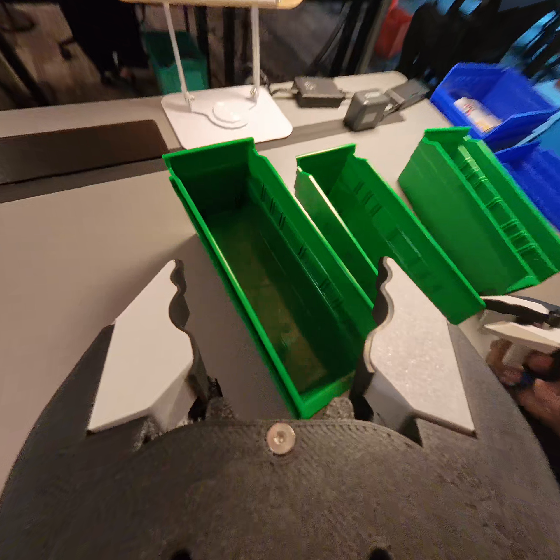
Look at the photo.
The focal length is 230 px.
point (257,109) depth value (cm):
49.6
measured depth of point (361,306) (cm):
22.2
farther from camera (point (333,355) vs point (315,41)):
point (315,41)
point (488,258) to point (257,109) dist (cm):
50.8
distance from camera to point (397,280) (cm):
10.6
